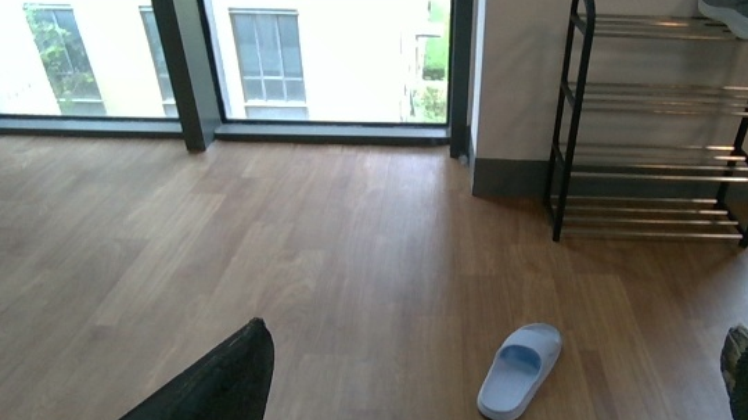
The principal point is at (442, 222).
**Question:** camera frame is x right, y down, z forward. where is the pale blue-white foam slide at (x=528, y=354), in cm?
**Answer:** (13.7, 21.0, 88.2)

